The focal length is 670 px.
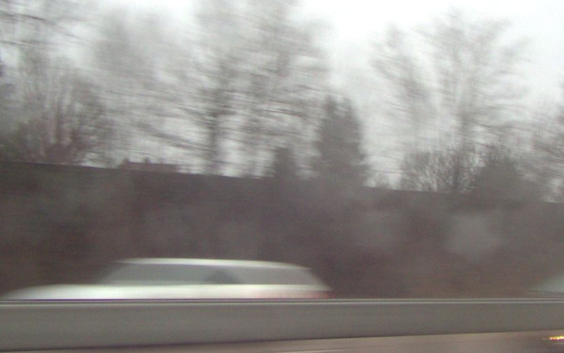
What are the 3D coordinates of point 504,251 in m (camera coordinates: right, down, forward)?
(11.68, 3.83, 35.30)

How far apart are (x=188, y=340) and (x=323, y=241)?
86.1ft

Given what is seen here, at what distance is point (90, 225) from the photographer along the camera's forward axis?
72.4ft

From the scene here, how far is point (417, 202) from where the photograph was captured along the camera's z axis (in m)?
32.9

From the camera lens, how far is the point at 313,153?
29729 millimetres

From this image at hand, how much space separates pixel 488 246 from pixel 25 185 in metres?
20.2

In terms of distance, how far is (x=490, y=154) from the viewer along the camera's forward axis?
30.4m

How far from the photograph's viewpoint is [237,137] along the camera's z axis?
94.4ft

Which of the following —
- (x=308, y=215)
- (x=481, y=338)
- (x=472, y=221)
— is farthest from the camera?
(x=472, y=221)

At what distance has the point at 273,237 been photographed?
2870 cm

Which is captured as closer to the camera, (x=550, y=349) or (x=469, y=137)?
(x=550, y=349)

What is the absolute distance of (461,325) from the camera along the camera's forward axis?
12.7 ft

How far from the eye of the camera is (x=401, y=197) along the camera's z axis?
113 feet

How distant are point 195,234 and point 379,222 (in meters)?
7.51

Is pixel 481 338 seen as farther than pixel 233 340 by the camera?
Yes

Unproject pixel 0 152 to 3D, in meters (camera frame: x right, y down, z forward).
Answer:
(-9.78, -0.79, 23.33)

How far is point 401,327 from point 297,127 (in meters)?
20.5

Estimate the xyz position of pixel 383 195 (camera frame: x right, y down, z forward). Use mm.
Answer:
(5041, 935, 33784)

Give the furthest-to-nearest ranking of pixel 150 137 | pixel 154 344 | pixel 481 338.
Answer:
pixel 150 137 → pixel 481 338 → pixel 154 344

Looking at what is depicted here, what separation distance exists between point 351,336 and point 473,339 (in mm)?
822

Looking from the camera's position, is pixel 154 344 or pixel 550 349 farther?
pixel 550 349

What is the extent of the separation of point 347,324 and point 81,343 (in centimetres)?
140

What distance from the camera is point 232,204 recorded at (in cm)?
2480
